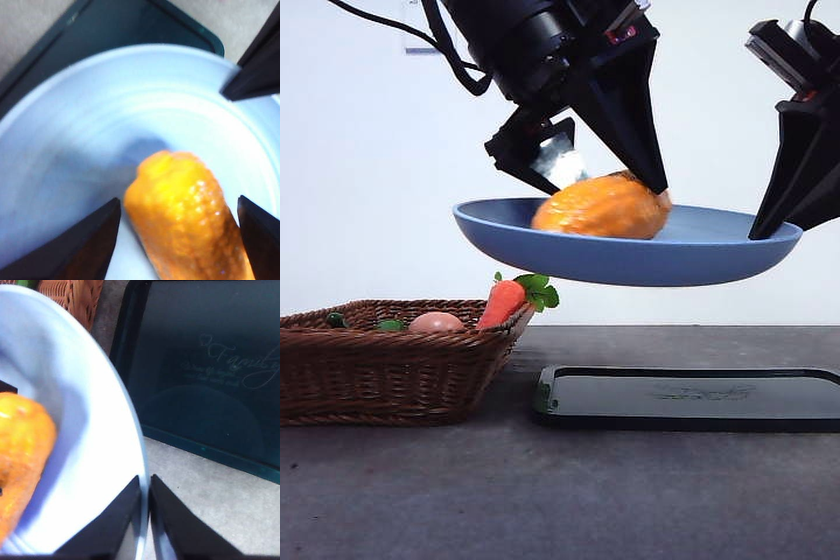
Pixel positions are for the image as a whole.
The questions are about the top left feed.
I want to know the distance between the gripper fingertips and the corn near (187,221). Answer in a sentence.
The straight-line distance between the gripper tips and the corn near (187,221) is 0.6 in.
